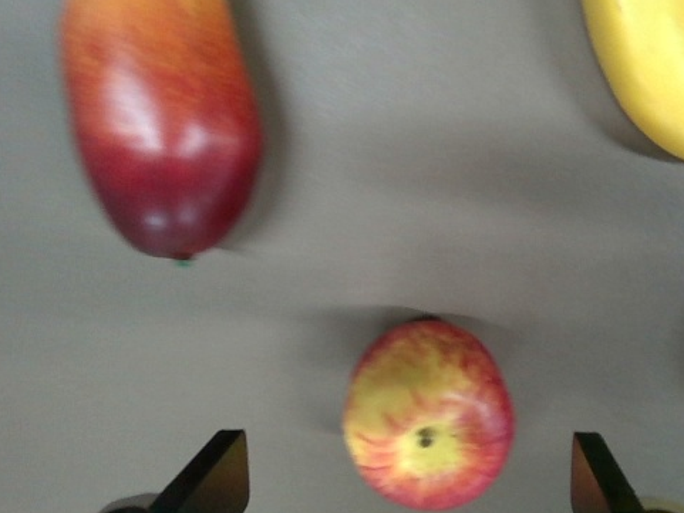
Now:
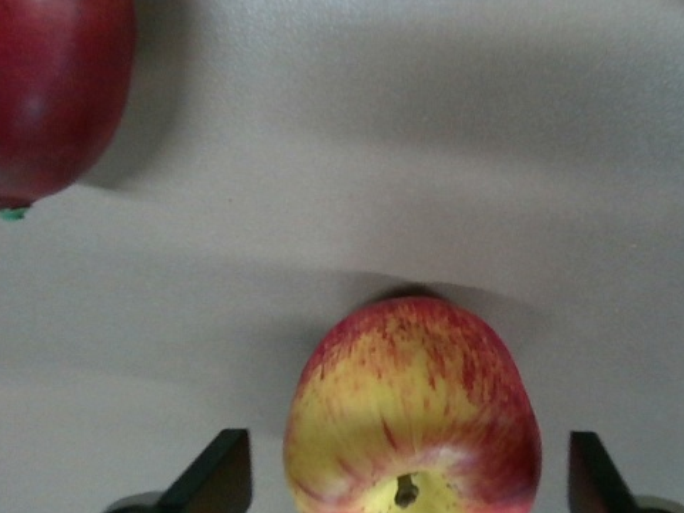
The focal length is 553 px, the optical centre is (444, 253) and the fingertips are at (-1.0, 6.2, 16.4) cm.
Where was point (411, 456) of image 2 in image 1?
[430, 411]
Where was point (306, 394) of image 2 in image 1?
[360, 379]
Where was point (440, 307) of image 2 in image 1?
[445, 326]
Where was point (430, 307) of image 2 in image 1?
[439, 326]
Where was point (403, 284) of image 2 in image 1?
[420, 314]
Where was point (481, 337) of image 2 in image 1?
[472, 343]
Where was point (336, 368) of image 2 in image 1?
[380, 361]
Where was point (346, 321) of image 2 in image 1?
[383, 336]
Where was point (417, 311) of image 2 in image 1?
[431, 328]
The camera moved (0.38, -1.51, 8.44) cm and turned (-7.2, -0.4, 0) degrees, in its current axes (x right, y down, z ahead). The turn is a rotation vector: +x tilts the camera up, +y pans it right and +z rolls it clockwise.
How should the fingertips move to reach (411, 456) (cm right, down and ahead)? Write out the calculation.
Match in image 1: (430, 411)
Lens distortion: small
Without the rotation = (430, 411) rotated by (7.2, 0.4, 0) degrees = (434, 338)
Parallax in y = 338 - 456 = -118 px
Pixels from centre = 338 - 253 = 85 px
Depth = (focal length * move down - pixels from centre * move ahead) / parallax = (553 * (-1.51) - 85 * 8.44) / (-118) = (-835.03 - 717.4) / (-118) = -1552.43 / (-118) = 13.2 cm
Right of the camera = (x - centre x) * depth / focal length = (411 - 444) * 13.2 / 553 = -0.8 cm
Down from the camera = (y - centre y) * depth / focal length = (456 - 253) * 13.2 / 553 = 4.8 cm
From the fingertips = (right, down, depth) - fingertips = (-0.8, 4.8, 13.2) - (-1.0, 6.2, 16.4) = (0.2, -1.4, -3.2) cm
Between the fingers? maybe
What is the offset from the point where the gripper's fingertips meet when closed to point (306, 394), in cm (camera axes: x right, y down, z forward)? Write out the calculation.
Match in image 1: (360, 379)
Lens distortion: small
Without the rotation = (360, 379) rotated by (7.2, 0.4, 0) degrees = (366, 307)
Parallax in y = 307 - 394 = -87 px
Pixels from centre = 307 - 253 = 54 px
Depth = (focal length * move down - pixels from centre * move ahead) / parallax = (553 * (-1.51) - 54 * 8.44) / (-87) = (-835.03 - 455.76) / (-87) = -1290.79 / (-87) = 14.8 cm
Right of the camera = (x - centre x) * depth / focal length = (306 - 444) * 14.8 / 553 = -3.7 cm
Down from the camera = (y - centre y) * depth / focal length = (394 - 253) * 14.8 / 553 = 3.8 cm
From the fingertips = (right, down, depth) - fingertips = (-3.7, 3.8, 14.8) - (-1.0, 6.2, 16.4) = (-2.7, -2.4, -1.6) cm
Between the fingers? no
